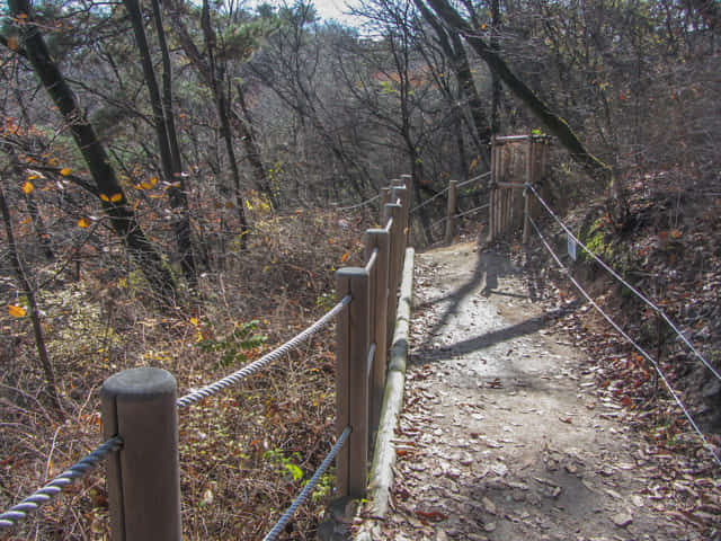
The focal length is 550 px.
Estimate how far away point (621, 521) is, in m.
3.077
